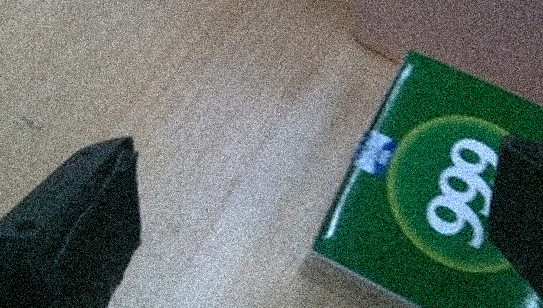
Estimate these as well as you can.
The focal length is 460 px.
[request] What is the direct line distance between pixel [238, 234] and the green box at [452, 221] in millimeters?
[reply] 109 millimeters
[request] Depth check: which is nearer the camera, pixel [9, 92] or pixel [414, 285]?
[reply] Pixel [414, 285]
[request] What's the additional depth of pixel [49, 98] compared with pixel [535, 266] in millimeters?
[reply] 168 millimeters
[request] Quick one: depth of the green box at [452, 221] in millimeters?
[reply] 154 millimeters
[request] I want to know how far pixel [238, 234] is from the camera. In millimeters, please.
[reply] 230 millimeters
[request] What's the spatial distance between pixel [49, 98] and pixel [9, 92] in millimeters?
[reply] 24 millimeters
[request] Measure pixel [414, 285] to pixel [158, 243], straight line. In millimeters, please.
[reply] 130 millimeters
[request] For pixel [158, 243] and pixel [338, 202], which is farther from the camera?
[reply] Pixel [158, 243]
